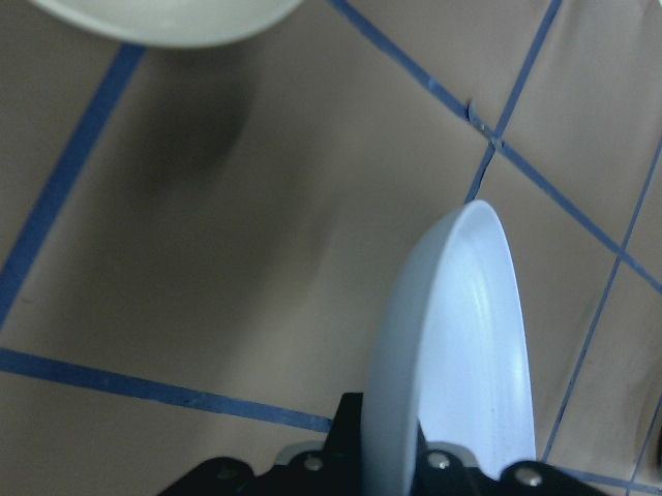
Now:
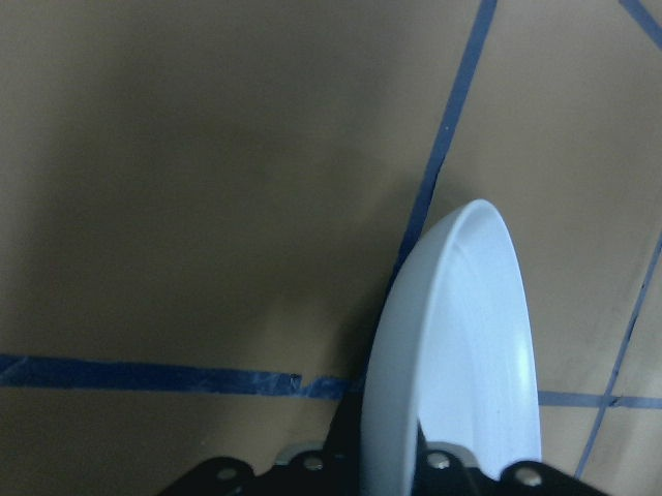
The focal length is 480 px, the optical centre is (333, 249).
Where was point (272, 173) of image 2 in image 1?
[338, 297]
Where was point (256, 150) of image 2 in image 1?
[331, 285]
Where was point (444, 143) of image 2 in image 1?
hidden
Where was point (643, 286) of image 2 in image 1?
[572, 384]
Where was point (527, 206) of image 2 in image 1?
hidden
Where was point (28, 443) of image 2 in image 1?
[191, 445]
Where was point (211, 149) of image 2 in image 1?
[309, 284]
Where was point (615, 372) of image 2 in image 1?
[550, 448]
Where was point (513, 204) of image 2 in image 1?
hidden
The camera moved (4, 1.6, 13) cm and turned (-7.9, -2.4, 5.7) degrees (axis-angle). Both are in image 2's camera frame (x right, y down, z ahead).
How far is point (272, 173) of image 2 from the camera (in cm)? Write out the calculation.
Same point in image 1: (338, 297)
Lens distortion: small
Without the rotation = (338, 297) rotated by (7.9, 2.4, -5.7) degrees = (360, 229)
Disparity in x = 360 - 272 = 88 px
Pixels from centre = 360 - 333 = 27 px
Depth = (focal length · move right - pixels from centre · move ahead) / disparity = (480 · 4 - 27 · 13) / 88 = (1920 - 351) / 88 = 1569 / 88 = 17.8 cm
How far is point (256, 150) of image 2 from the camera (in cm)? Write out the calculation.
Same point in image 1: (331, 285)
Lens distortion: small
Without the rotation = (331, 285) rotated by (7.9, 2.4, -5.7) degrees = (351, 218)
Disparity in x = 351 - 256 = 95 px
Pixels from centre = 351 - 333 = 18 px
Depth = (focal length · move right - pixels from centre · move ahead) / disparity = (480 · 4 - 18 · 13) / 95 = (1920 - 234) / 95 = 1686 / 95 = 17.7 cm
